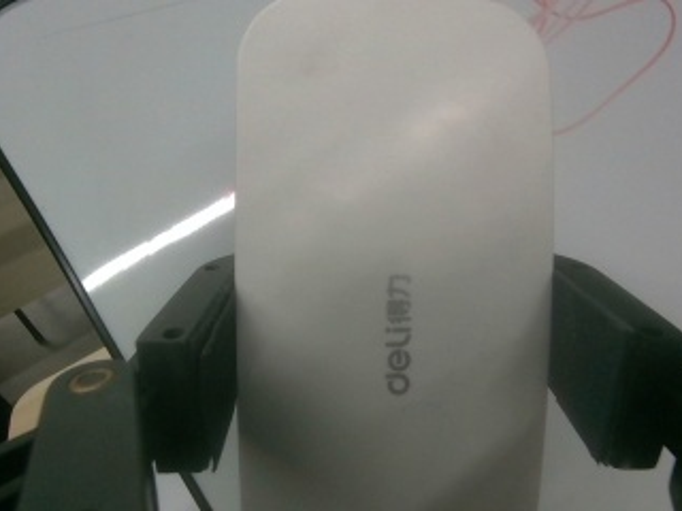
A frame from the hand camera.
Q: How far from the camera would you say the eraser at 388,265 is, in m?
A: It's 0.085 m away.
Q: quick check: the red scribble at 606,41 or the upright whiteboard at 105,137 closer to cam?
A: Should be the upright whiteboard.
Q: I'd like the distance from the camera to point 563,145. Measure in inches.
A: 7.7 in from the camera.
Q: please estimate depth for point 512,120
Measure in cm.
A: Roughly 8.7 cm from the viewpoint.
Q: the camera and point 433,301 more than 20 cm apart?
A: no
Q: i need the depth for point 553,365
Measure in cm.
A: I'd say 9.0 cm.
